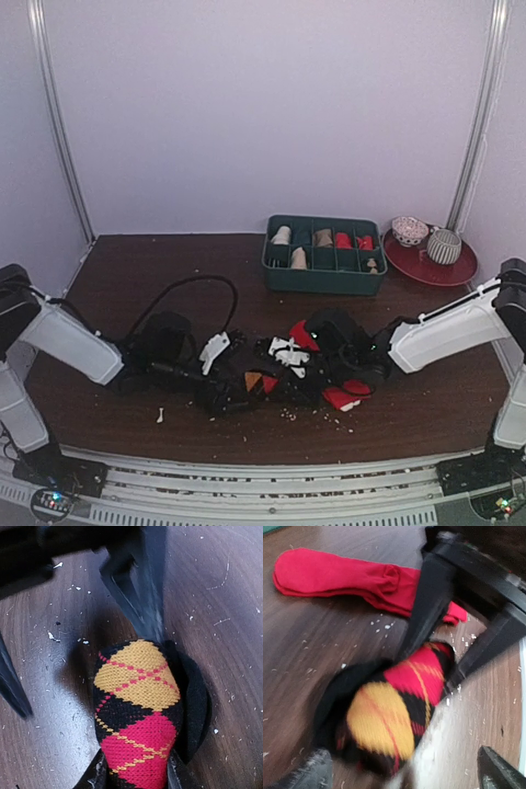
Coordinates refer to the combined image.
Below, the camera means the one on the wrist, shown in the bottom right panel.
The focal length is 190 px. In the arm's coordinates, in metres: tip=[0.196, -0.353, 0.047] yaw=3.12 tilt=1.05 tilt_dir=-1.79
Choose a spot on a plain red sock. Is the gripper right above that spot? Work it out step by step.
Plain red sock: pixel (341, 574)
Spot straight below the gripper: (404, 758)
Gap right in the picture ≈ -0.066 m
Gap up in the picture ≈ 0.174 m
Picture right, in the arm's axes = (cos(yaw), sin(yaw)) = (cos(3.12), sin(3.12)) = (-1.000, 0.022)
Picture up, in the arm's axes = (-sin(yaw), cos(yaw)) = (-0.022, -1.000)
Move = gap right × picture right + gap up × picture up = -0.066 × (-1.000, 0.022) + 0.174 × (-0.022, -1.000) = (0.062, -0.175) m
Goal = tip + move = (0.196, -0.353) + (0.062, -0.175) = (0.258, -0.528) m
Length of the move = √(0.062² + (-0.175)²) = 0.186 m
Lined up (within 0.02 m)? 0.186 ≥ 0.02, so no
